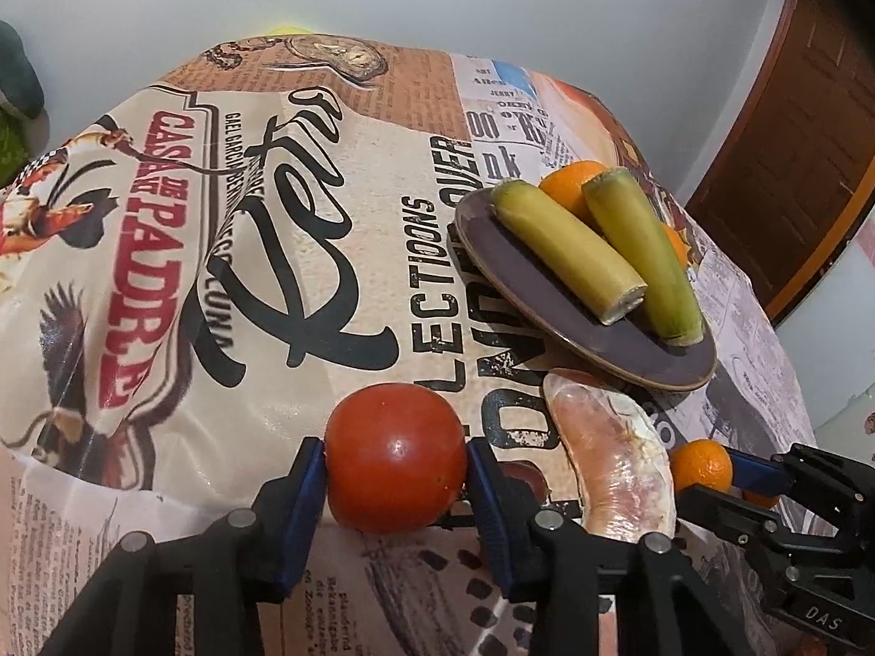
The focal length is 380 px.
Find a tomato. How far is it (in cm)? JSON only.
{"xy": [395, 441], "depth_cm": 10.2}
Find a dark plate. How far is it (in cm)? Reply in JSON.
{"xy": [624, 350], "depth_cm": 18.1}
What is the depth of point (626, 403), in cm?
14.6
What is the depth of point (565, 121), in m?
0.365
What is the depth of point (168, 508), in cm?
10.3
